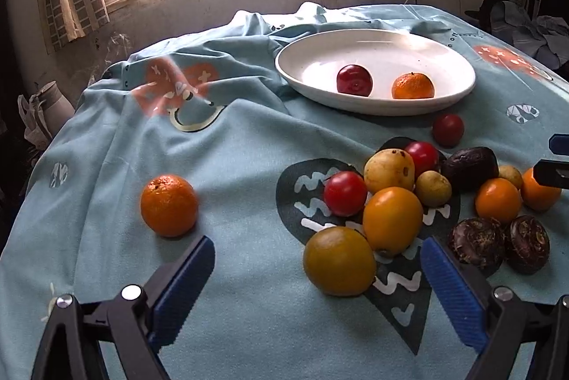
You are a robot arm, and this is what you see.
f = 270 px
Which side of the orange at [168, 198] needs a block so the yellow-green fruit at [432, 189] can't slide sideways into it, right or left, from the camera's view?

right

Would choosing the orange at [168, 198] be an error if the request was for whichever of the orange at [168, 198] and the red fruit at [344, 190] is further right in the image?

yes

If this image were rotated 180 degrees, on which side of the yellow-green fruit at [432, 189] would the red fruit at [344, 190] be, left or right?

right

